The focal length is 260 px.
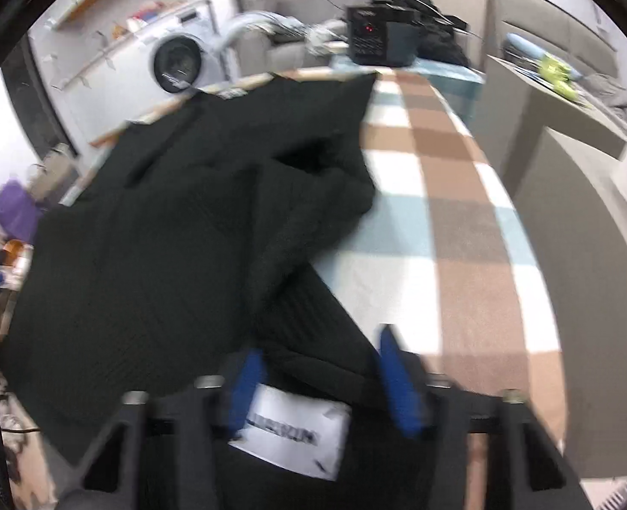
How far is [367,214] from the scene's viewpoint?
0.703 feet

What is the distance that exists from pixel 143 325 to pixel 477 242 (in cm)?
27.3

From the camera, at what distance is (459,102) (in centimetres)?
83.2

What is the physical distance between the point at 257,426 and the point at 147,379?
8.6 cm

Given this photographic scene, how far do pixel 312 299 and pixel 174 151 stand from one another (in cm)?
31.0

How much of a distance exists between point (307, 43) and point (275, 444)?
180.7 cm

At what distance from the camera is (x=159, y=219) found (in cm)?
22.6

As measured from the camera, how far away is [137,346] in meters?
0.155

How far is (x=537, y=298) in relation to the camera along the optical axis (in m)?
0.148

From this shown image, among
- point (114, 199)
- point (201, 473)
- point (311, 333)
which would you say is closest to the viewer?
point (201, 473)

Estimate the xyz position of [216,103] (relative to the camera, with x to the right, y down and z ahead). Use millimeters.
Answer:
(-184, -286, 412)

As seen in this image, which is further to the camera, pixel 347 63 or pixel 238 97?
pixel 347 63

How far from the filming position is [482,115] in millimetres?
702

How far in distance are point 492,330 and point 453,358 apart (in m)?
0.037

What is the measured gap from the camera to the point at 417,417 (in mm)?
63

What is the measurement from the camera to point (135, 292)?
182mm

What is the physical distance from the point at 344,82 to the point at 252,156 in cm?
22.5

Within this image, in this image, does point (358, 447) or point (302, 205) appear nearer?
point (358, 447)

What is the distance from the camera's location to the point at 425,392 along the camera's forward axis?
0.070 metres

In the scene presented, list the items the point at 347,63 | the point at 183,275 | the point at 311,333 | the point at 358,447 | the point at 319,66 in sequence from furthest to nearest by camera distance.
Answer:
the point at 319,66, the point at 347,63, the point at 183,275, the point at 311,333, the point at 358,447

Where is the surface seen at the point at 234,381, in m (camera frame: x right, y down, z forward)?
(-0.027, 0.043, 0.080)

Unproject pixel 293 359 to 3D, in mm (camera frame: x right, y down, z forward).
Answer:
(-12, 57, 136)

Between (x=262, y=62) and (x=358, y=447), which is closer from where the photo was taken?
(x=358, y=447)
